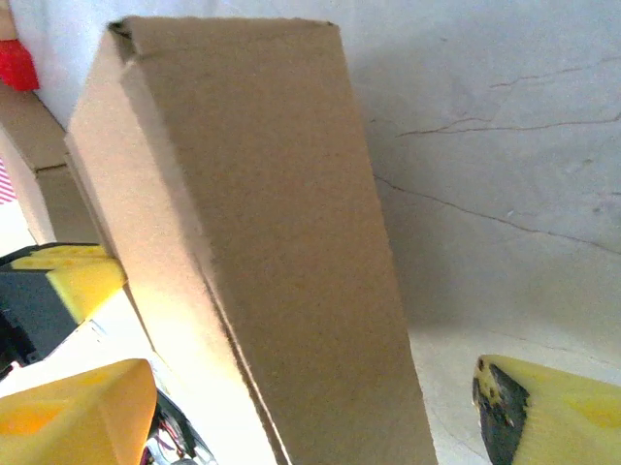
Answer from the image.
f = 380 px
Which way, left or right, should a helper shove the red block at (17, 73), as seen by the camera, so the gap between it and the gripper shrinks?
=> Right
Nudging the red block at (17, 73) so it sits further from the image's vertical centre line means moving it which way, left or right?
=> Left
